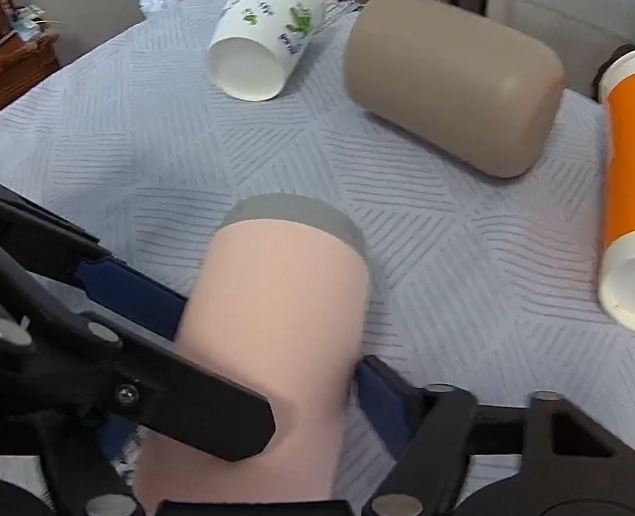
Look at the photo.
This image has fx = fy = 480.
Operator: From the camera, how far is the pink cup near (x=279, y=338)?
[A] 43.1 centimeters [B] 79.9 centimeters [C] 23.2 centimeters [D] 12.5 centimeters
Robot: [D] 12.5 centimeters
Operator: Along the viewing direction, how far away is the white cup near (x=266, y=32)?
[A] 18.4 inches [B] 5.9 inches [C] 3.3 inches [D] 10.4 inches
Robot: [D] 10.4 inches
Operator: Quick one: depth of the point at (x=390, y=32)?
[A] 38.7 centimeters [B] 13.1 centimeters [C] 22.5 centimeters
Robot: [C] 22.5 centimeters
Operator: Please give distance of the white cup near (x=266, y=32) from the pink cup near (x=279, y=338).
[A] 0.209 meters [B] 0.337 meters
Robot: [A] 0.209 meters
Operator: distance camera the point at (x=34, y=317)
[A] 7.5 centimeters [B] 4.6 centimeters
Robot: [A] 7.5 centimeters
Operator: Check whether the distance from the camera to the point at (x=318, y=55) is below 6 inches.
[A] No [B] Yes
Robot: [A] No
